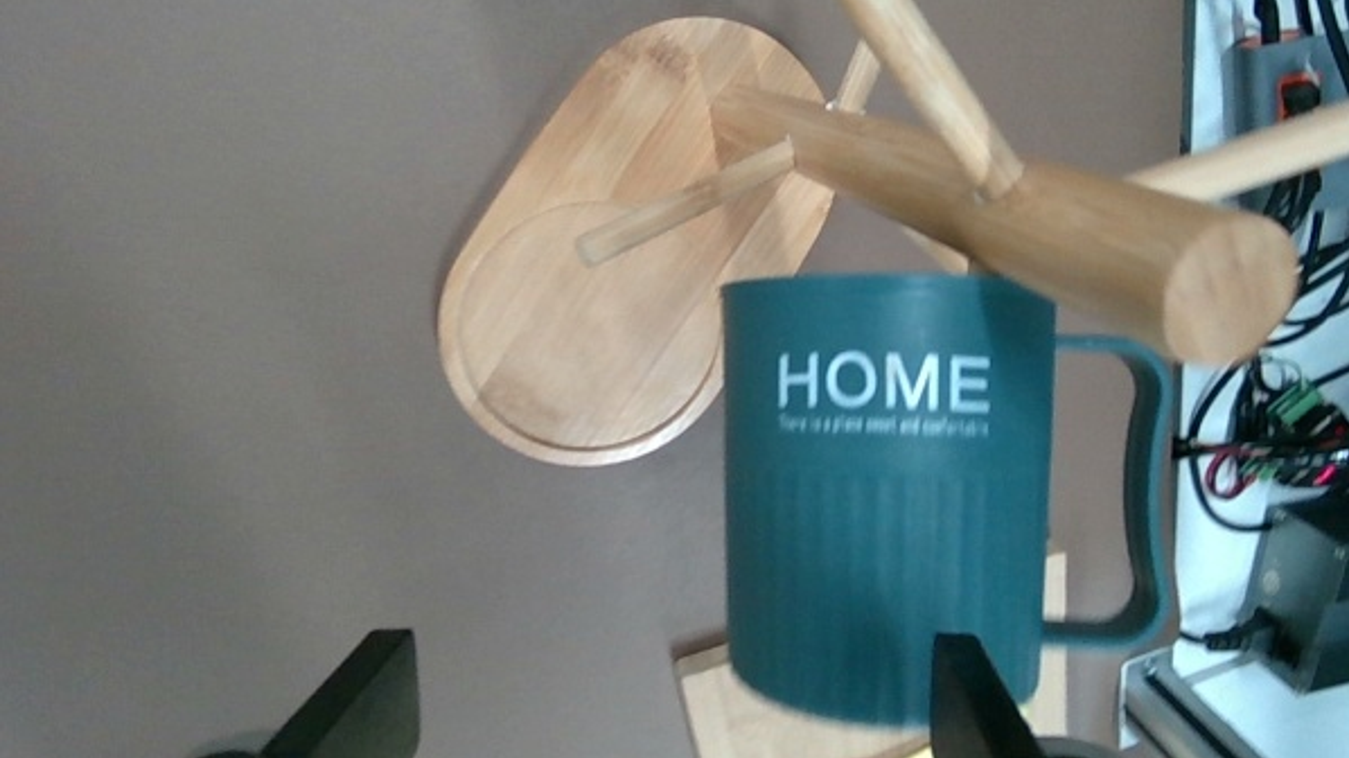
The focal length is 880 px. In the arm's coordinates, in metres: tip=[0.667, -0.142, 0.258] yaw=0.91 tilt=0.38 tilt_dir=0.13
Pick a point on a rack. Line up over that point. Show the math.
Rack: pixel (587, 301)
Spot straight below the gripper: (551, 307)
Offset right in the picture ≈ 0.017 m
Offset up in the picture ≈ 0.001 m
Picture right, in the arm's axes = (cos(yaw), sin(yaw)) = (cos(0.91), sin(0.91)) = (0.614, 0.790)
Picture up, in the arm's axes = (-sin(yaw), cos(yaw)) = (-0.790, 0.614)
Move = offset right * picture right + offset up * picture up = 0.017 * (0.614, 0.790) + 0.001 * (-0.790, 0.614) = (0.010, 0.014) m
Goal = tip + move = (0.667, -0.142) + (0.010, 0.014) = (0.677, -0.128) m
Distance to move = sqrt(0.010^2 + 0.014^2) = 0.017 m
Lined up to begin with (within 0.02 m)? 0.017 < 0.02, so yes
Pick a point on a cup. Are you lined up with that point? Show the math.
Cup: pixel (889, 524)
Spot straight below the gripper: (551, 307)
Offset right in the picture ≈ 0.050 m
Offset up in the picture ≈ 0.019 m (measured parallel to the ground, though from here the point appears below the landing spot)
Picture right, in the arm's axes = (cos(yaw), sin(yaw)) = (cos(0.91), sin(0.91)) = (0.614, 0.790)
Picture up, in the arm's axes = (-sin(yaw), cos(yaw)) = (-0.790, 0.614)
Move = offset right * picture right + offset up * picture up = 0.050 * (0.614, 0.790) + 0.019 * (-0.790, 0.614) = (0.016, 0.051) m
Goal = tip + move = (0.667, -0.142) + (0.016, 0.051) = (0.683, -0.091) m
Distance to move = sqrt(0.016^2 + 0.051^2) = 0.053 m
Lined up (within 0.02 m)? 0.053 >= 0.02, so no
